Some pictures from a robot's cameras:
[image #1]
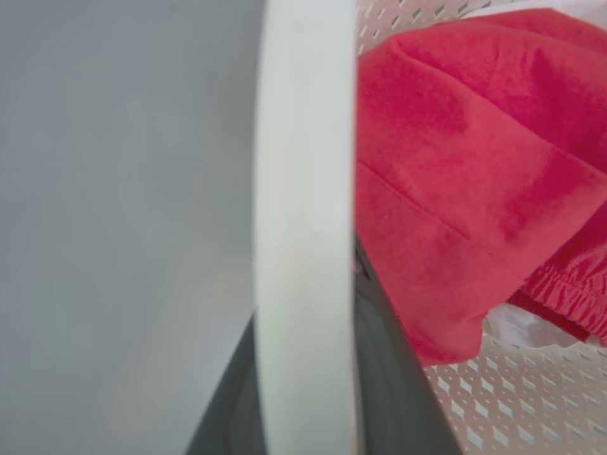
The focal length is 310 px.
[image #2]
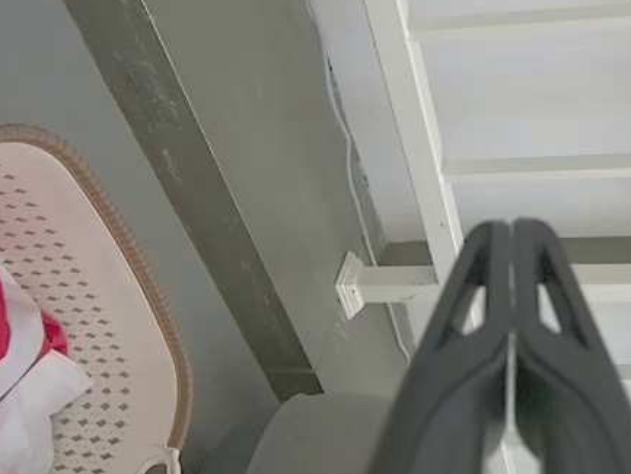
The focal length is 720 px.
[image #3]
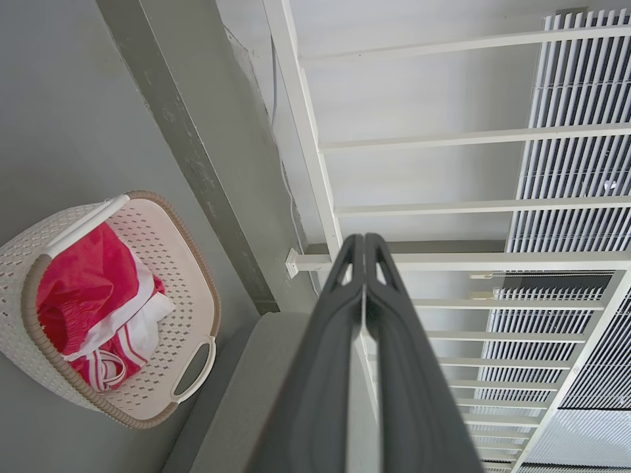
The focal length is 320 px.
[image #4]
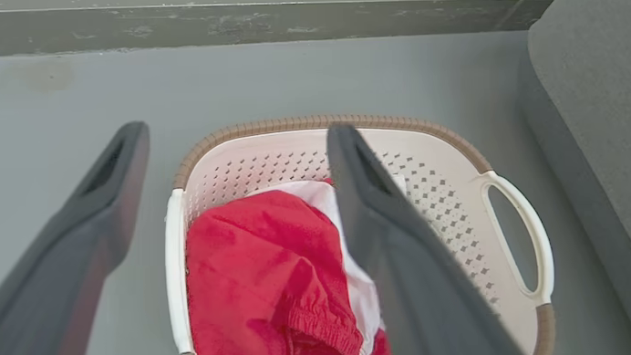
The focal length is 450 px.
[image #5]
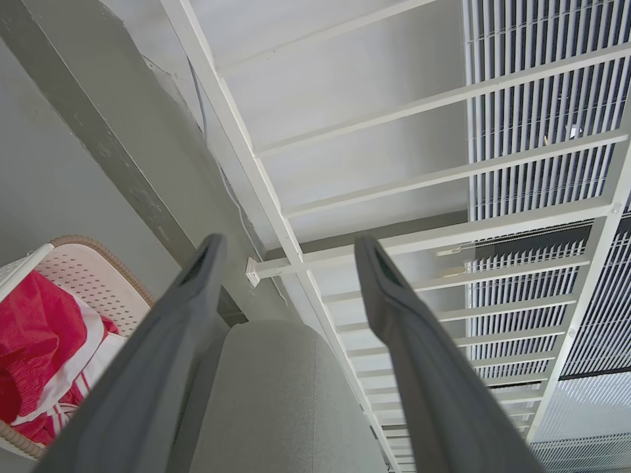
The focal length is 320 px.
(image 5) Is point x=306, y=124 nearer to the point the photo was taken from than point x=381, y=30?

no

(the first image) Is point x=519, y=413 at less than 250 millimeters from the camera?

yes

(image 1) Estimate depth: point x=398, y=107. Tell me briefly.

Its depth is about 112 millimeters.

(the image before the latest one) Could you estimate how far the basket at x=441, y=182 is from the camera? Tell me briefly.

I'd estimate 484 millimeters.

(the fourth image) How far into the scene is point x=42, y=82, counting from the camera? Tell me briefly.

It's 491 millimeters away.

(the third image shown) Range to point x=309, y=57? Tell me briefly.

About 640 millimeters.

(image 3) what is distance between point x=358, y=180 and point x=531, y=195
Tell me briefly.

506 millimeters

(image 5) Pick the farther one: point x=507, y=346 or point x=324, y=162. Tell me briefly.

Probably point x=507, y=346.

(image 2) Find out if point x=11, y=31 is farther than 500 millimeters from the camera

yes

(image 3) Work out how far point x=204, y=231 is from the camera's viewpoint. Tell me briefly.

It's about 787 millimeters away.

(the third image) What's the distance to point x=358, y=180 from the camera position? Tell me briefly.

1047 millimeters, roughly.

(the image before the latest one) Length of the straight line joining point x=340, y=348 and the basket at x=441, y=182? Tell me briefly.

Close to 190 millimeters.

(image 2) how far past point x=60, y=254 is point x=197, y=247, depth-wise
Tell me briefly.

It's 303 millimeters deeper.

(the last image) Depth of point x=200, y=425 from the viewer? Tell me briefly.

Somewhere near 612 millimeters.

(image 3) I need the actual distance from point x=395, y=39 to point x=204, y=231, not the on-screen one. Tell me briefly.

Somewhere around 660 millimeters.

